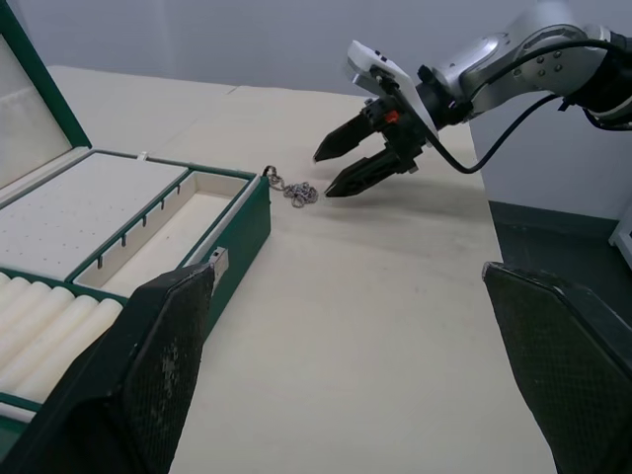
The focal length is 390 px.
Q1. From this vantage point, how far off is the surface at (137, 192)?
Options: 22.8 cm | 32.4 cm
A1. 32.4 cm

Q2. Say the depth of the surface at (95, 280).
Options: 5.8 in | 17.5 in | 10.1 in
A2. 10.1 in

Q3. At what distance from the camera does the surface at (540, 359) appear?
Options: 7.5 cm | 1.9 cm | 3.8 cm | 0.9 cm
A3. 7.5 cm

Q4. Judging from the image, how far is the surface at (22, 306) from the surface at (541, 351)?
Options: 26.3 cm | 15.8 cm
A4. 26.3 cm

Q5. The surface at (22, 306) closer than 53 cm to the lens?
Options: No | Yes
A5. Yes

